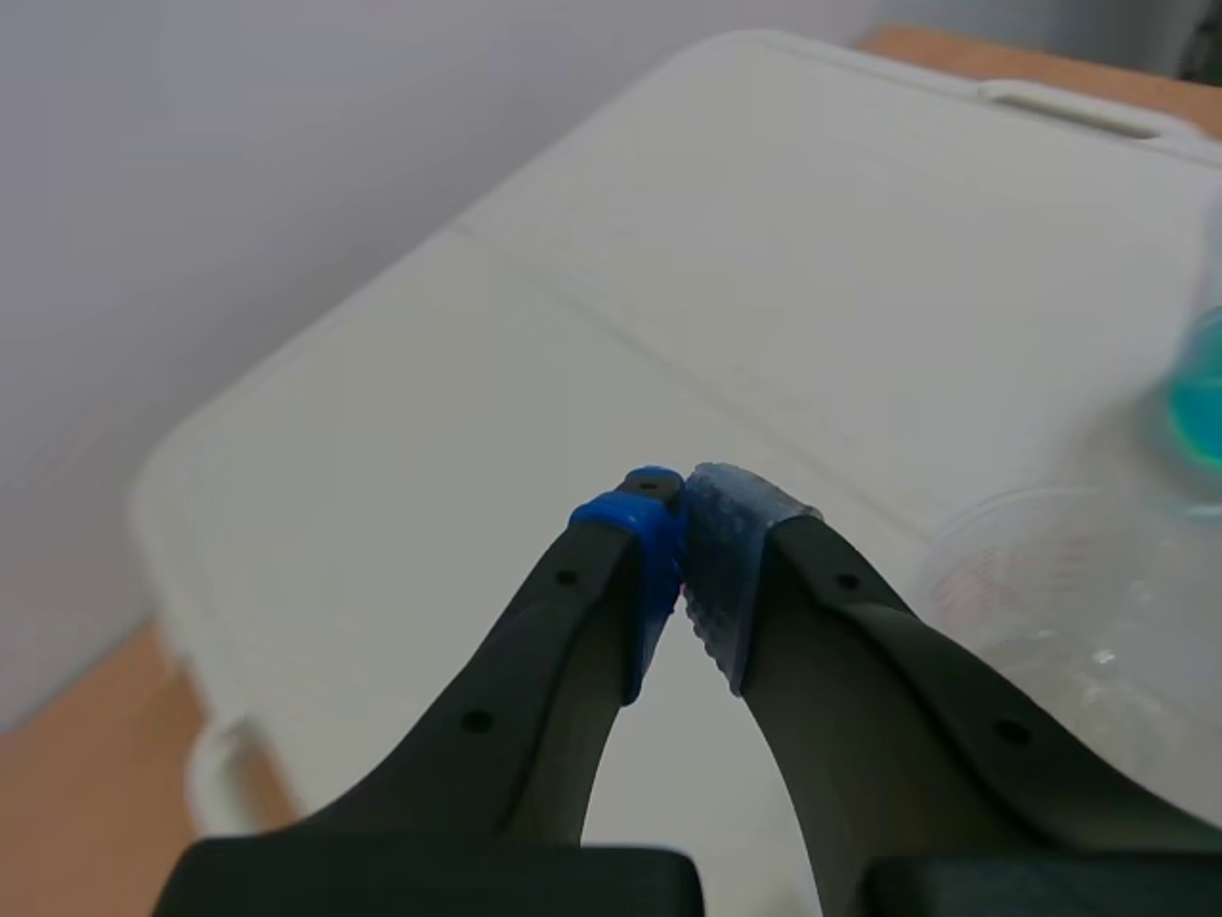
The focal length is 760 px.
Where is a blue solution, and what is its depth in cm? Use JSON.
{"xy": [1194, 390], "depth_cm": 27.3}
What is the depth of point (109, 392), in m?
0.550
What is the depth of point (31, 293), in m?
0.489
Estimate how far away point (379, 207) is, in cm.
61.1
